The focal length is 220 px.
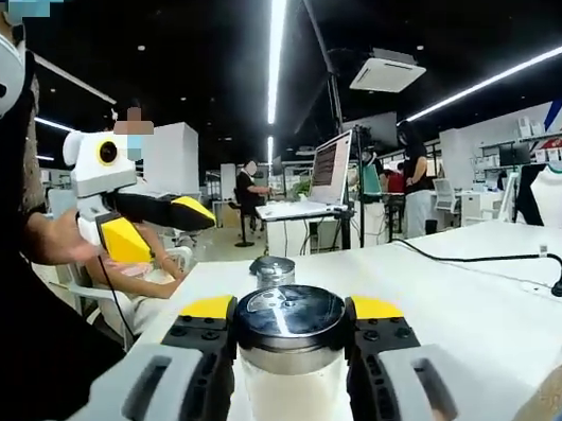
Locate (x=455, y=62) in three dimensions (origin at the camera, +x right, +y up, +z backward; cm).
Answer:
(274.3, 230.7, -209.9)

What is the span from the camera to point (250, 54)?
102.88 inches

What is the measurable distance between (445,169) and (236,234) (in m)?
5.601

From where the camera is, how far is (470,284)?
272 mm

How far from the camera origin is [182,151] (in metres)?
4.563

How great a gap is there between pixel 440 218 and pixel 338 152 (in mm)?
3639

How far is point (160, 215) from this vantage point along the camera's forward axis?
0.656 ft

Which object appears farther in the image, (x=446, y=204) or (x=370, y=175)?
(x=446, y=204)

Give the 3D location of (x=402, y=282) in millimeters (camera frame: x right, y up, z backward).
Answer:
(224, -138, -357)

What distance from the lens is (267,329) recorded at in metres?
0.084

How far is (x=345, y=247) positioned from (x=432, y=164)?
5850mm

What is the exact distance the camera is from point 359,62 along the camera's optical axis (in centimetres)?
244.6

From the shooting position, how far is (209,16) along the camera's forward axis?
1722 mm

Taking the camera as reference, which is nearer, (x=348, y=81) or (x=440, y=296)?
(x=440, y=296)

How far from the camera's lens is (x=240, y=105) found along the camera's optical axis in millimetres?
4302

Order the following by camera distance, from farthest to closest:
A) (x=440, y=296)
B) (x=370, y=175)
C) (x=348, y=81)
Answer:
1. (x=348, y=81)
2. (x=370, y=175)
3. (x=440, y=296)

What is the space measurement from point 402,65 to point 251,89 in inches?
104.22

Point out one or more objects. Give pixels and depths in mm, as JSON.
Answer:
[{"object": "seasoning bottle", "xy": [290, 373], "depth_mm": 78}]
